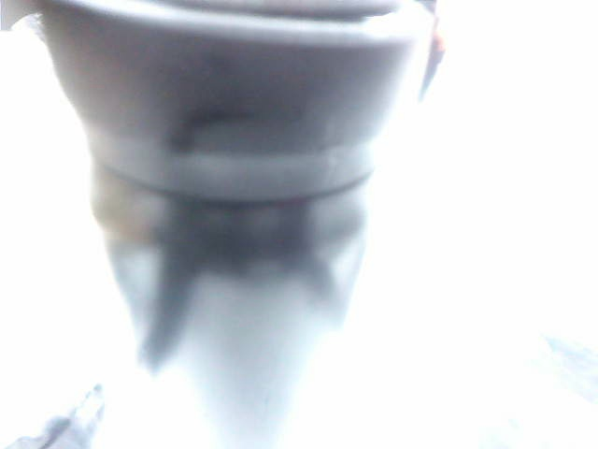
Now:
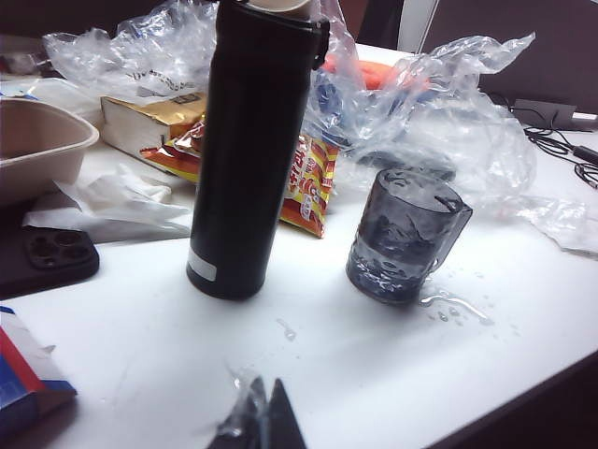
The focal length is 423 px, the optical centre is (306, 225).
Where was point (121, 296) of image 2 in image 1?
out of view
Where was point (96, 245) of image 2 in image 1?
out of view
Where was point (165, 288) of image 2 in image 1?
out of view
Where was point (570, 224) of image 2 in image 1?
out of view
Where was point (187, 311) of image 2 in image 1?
out of view
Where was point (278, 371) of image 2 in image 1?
out of view
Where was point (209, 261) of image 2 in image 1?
out of view
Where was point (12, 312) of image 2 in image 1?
out of view
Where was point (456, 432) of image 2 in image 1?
out of view
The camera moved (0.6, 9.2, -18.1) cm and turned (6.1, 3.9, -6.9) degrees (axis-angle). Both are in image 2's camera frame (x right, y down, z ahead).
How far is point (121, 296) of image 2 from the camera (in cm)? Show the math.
Same point in image 1: out of view, so can't triangulate
Depth by eye ≈ 30.5 cm
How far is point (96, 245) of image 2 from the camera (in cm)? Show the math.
Same point in image 1: out of view, so can't triangulate
Depth by eye ≈ 34.5 cm
